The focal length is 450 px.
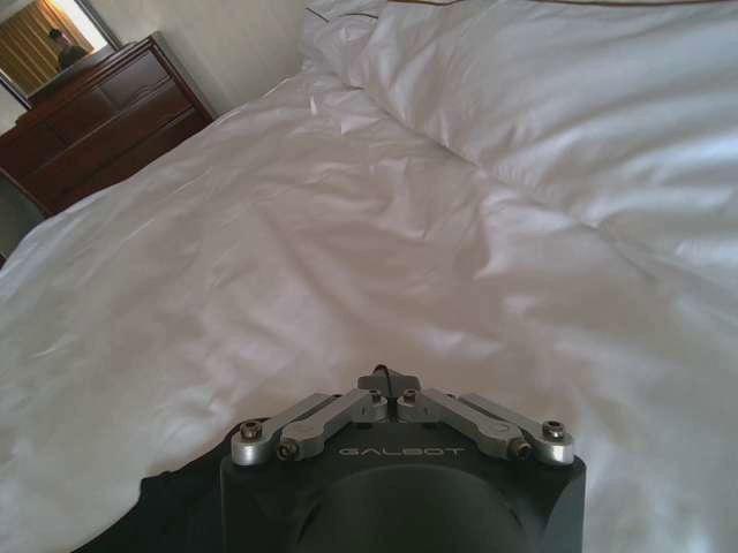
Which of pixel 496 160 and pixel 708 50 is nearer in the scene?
pixel 708 50

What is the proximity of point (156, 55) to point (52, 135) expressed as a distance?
2.304 ft

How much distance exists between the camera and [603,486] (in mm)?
232

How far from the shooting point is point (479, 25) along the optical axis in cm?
48.5

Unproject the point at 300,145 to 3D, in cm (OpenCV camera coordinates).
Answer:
(-11.3, -23.9, 80.9)

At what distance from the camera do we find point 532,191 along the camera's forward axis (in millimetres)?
409

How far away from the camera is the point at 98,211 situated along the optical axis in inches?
45.14

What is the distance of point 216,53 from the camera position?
9.166 ft

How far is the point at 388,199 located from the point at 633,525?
42.6cm

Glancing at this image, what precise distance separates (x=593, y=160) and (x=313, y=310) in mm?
288

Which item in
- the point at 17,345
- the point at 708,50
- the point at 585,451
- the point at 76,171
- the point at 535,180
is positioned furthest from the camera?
the point at 76,171

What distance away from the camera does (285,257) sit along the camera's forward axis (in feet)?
1.831

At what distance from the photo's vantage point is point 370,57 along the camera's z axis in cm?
69.2

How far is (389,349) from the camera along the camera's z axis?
1.278 feet

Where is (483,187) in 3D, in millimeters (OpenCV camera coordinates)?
(122, -94, 460)

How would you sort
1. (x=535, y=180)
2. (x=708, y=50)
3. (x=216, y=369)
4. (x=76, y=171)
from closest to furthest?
(x=708, y=50), (x=535, y=180), (x=216, y=369), (x=76, y=171)

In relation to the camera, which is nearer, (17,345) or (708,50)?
(708,50)

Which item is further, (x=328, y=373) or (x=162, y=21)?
(x=162, y=21)

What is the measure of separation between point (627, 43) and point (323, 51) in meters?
0.757

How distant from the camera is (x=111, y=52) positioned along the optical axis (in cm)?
261.0

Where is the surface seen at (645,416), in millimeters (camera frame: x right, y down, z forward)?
(155, 76, 247)

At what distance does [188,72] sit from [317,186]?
263.1 cm

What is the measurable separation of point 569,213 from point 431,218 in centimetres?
15.6
